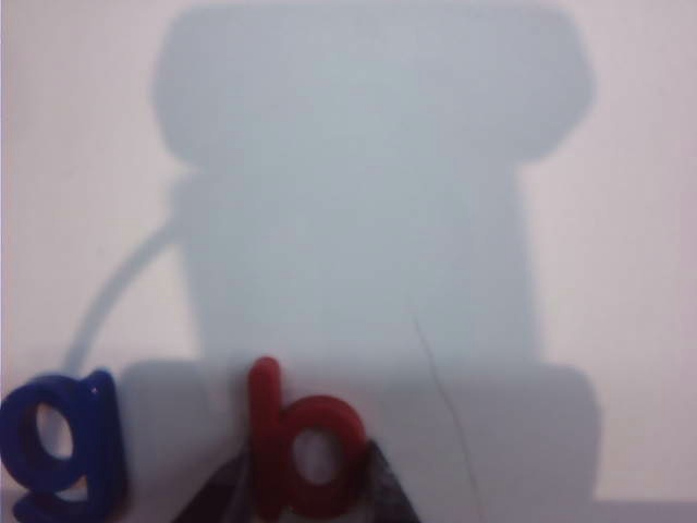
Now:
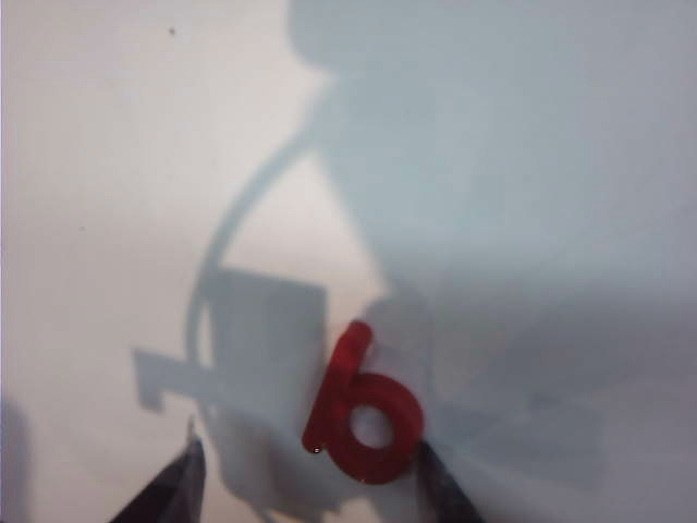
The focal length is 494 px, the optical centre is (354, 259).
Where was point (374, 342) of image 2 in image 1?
moved
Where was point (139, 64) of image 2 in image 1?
out of view
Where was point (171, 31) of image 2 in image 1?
out of view
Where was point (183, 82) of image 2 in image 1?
out of view
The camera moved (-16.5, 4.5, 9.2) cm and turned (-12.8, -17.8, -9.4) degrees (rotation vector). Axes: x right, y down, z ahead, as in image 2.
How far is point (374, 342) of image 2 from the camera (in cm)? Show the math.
In image 1: it moved, so can't triangulate
Depth by eye ≈ 10.2 cm
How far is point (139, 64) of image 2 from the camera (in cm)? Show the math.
In image 1: out of view, so can't triangulate
Depth by eye ≈ 10.1 cm
